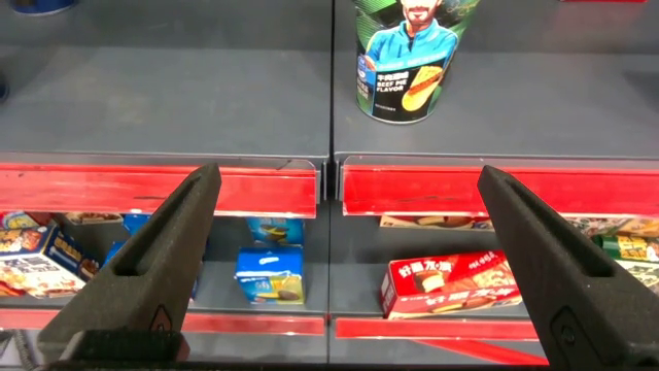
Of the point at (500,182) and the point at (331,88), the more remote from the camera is the point at (331,88).
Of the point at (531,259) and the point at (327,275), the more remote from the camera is the point at (327,275).
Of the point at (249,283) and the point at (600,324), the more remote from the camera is the point at (249,283).
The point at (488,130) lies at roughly 0.27m from the camera.
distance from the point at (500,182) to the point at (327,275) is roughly 0.51m
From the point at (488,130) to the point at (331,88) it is 0.14m.
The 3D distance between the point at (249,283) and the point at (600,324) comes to 0.48m.
